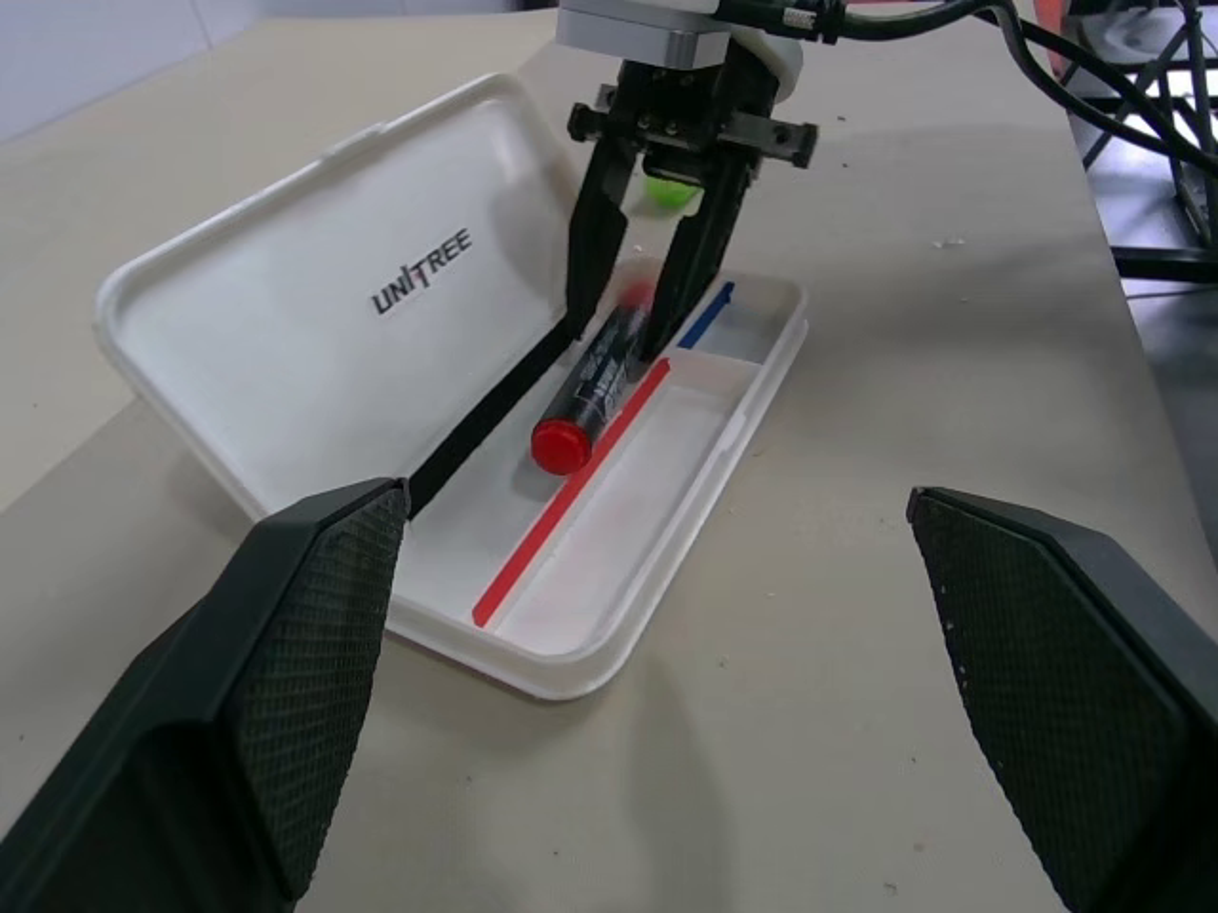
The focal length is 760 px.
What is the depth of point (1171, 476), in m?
0.233
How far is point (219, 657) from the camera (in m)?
0.060
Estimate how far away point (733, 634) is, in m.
0.205
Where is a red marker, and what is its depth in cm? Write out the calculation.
Location: (594, 377)
Opposite edges: (577, 364), (623, 391)
Size in the image = √((623 − 577)² + (391 − 364)²) = 53 px
Physical size ≈ 1.9 cm
Depth = focal length × physical size ÷ size in the image = 760 × 1.9 ÷ 53 = 27.2 cm
